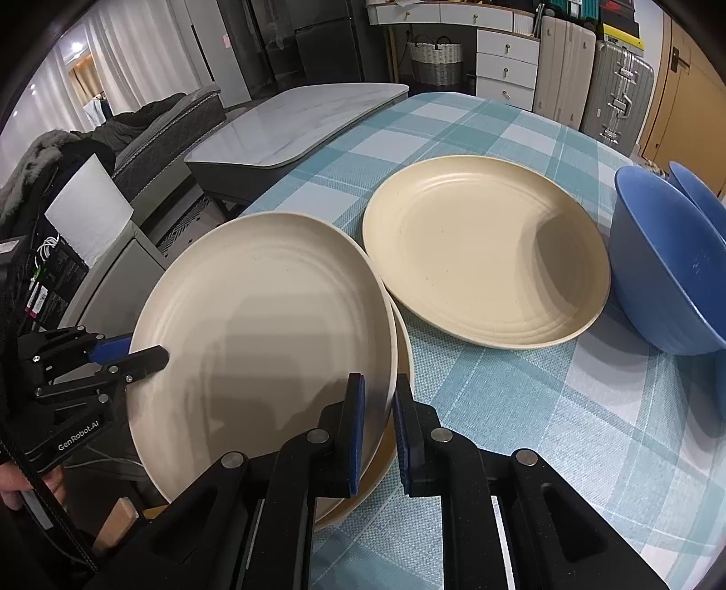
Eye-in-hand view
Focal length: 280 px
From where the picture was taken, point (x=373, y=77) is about 139.4 cm away.
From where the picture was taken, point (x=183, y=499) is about 4.7 cm away.
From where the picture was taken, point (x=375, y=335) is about 14.5 cm away.
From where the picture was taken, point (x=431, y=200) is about 23.7 cm away.
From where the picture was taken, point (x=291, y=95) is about 78.2 cm away.
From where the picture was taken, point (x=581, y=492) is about 11.7 cm away.
